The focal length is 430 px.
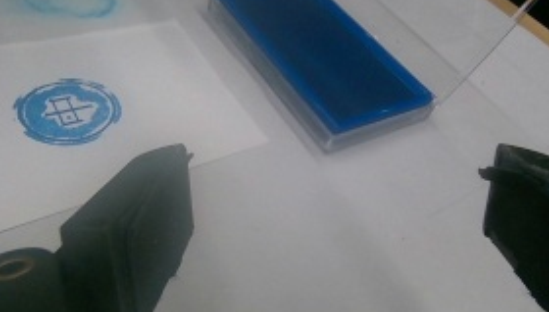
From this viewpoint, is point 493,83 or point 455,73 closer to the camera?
point 455,73

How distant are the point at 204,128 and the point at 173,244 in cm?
13.3

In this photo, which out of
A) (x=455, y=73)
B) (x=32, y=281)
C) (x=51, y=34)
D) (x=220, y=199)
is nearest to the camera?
(x=32, y=281)

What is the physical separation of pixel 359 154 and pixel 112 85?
0.133 meters

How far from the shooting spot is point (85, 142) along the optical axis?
19.4 cm

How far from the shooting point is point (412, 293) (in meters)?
0.180

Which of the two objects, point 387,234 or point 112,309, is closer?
point 112,309

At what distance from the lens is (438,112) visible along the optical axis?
0.275m

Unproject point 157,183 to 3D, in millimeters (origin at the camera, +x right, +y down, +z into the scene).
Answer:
(-21, 5, 79)

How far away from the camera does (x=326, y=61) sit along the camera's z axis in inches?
10.06

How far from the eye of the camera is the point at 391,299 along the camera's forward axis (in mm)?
176

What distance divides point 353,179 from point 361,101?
0.161 ft

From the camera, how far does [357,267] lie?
18.3 centimetres

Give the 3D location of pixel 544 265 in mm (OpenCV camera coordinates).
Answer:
(51, 21, 76)

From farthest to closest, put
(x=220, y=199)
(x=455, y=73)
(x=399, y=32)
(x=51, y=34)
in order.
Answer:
(x=399, y=32), (x=455, y=73), (x=51, y=34), (x=220, y=199)

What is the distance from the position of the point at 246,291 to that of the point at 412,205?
10.0 cm

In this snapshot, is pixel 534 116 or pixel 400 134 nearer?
pixel 400 134

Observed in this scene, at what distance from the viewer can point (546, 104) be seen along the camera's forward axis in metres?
0.319

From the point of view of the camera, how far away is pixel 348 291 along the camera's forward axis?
17.4 centimetres

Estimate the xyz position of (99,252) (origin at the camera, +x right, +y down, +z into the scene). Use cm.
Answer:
(-2.6, 1.4, 6.4)

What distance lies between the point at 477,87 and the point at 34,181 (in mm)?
289

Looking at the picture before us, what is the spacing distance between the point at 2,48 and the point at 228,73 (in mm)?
112

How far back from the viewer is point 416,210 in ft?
0.698
